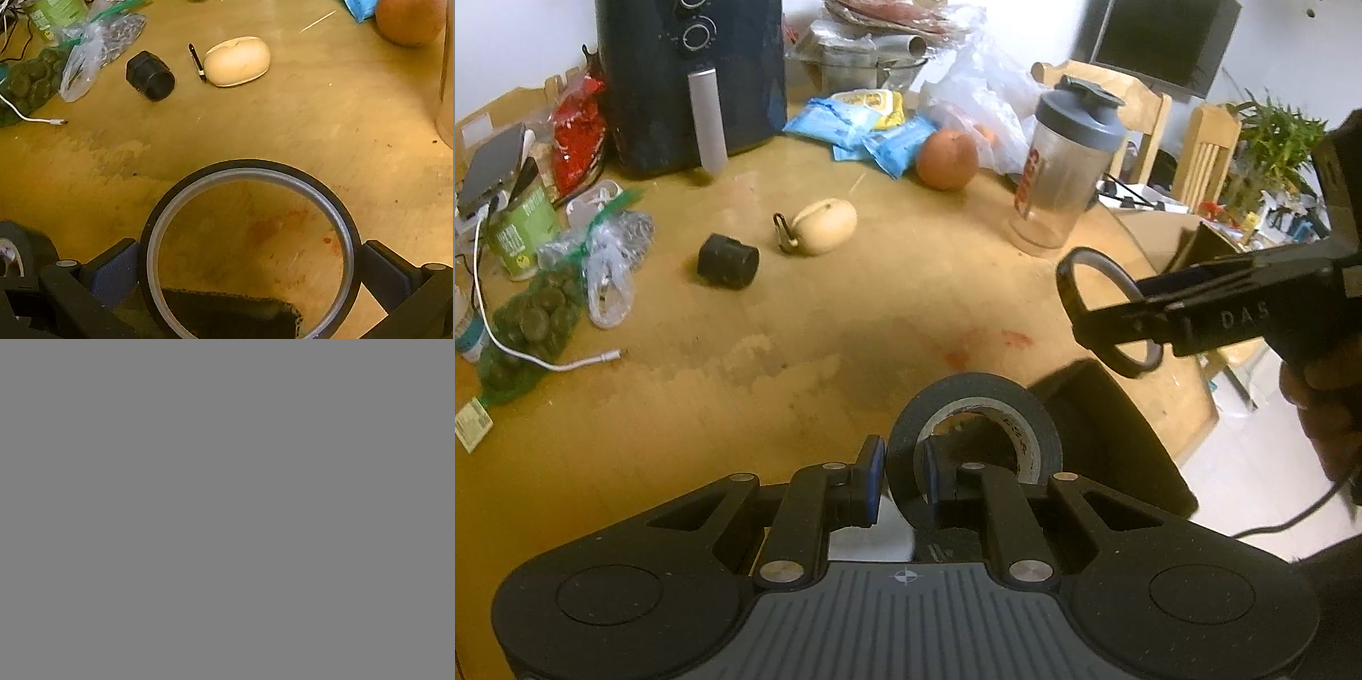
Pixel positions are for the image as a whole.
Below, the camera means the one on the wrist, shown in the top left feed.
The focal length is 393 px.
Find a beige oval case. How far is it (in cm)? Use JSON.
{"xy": [236, 61], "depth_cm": 38.4}
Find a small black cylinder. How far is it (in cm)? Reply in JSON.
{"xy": [149, 77], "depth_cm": 40.0}
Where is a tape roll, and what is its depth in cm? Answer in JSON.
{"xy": [31, 241], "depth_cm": 17.0}
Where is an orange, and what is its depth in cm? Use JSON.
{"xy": [408, 12], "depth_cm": 35.6}
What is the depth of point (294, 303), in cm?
26.6
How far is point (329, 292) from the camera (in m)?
0.266
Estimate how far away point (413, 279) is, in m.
0.098
